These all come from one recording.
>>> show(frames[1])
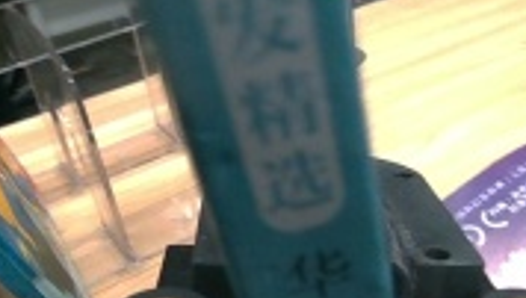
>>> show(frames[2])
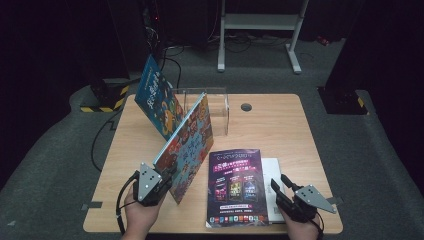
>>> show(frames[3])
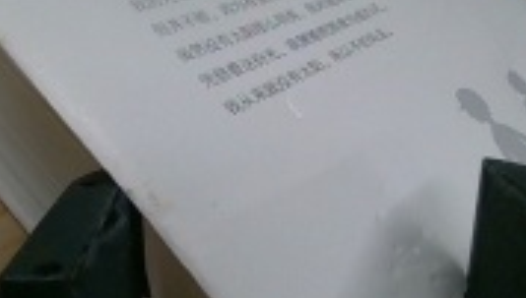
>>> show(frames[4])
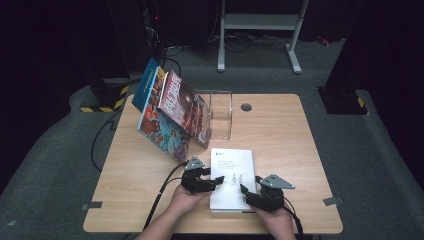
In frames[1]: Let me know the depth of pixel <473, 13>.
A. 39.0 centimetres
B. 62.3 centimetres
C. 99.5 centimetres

B.

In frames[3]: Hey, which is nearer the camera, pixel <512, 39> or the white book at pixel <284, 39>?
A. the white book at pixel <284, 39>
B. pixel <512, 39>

A.

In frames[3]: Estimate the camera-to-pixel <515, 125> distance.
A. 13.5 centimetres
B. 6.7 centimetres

A.

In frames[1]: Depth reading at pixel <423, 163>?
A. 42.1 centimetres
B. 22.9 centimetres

A.

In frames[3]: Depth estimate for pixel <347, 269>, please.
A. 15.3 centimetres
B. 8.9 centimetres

B.

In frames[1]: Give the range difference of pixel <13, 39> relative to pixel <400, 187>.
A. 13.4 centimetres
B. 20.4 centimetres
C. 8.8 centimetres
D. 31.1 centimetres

D.

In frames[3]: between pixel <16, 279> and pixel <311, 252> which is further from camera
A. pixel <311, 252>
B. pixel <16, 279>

A.

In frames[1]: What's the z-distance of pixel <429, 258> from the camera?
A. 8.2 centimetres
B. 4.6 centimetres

A.

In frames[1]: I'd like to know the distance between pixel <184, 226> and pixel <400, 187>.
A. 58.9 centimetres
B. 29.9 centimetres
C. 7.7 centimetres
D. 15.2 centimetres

B.

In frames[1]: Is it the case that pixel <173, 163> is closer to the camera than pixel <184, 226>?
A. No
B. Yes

A.

